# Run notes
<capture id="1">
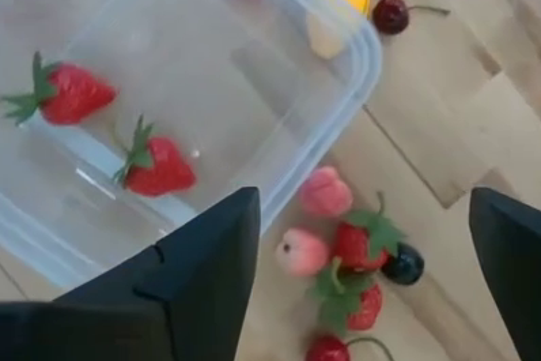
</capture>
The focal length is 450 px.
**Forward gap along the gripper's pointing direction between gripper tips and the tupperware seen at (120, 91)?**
14.6 cm

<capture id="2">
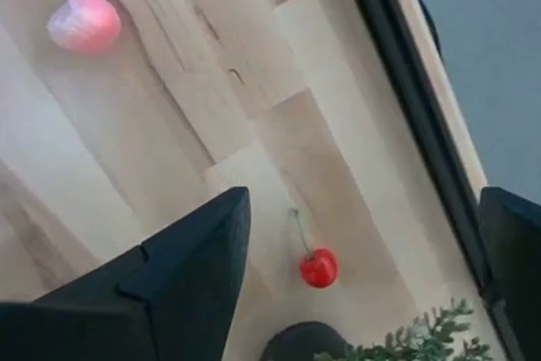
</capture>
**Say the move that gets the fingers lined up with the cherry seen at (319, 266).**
Left by 2.2 cm, down by 13.2 cm

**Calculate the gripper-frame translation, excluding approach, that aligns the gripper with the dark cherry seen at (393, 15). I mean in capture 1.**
Right by 2.3 cm, up by 2.8 cm

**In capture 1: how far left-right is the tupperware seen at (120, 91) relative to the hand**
Left by 13.2 cm

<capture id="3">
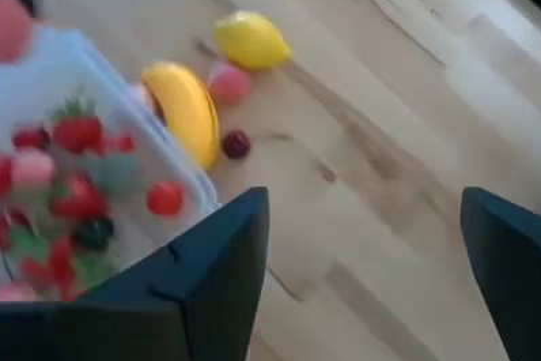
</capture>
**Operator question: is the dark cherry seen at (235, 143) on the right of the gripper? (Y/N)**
N

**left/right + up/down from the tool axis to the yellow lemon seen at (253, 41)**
Left by 7.4 cm, up by 0.0 cm

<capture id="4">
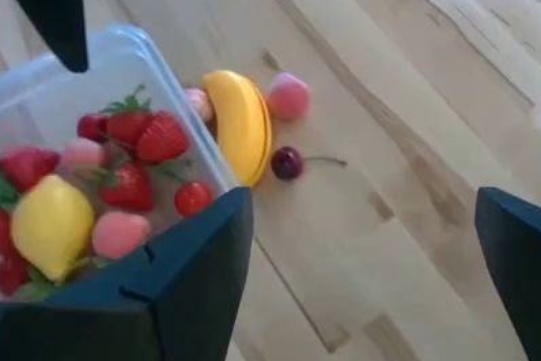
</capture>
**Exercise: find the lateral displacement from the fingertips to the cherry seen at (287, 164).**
Left by 4.3 cm

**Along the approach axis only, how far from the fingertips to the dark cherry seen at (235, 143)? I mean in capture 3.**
21.0 cm

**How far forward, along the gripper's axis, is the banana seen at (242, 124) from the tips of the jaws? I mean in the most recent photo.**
18.7 cm

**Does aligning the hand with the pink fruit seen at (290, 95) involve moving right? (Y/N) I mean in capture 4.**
N

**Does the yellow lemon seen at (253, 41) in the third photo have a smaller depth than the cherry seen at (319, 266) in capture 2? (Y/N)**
N

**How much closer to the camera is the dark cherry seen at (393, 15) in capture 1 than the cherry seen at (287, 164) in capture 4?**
4.3 cm

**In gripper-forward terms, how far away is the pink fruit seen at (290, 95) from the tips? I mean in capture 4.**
21.0 cm

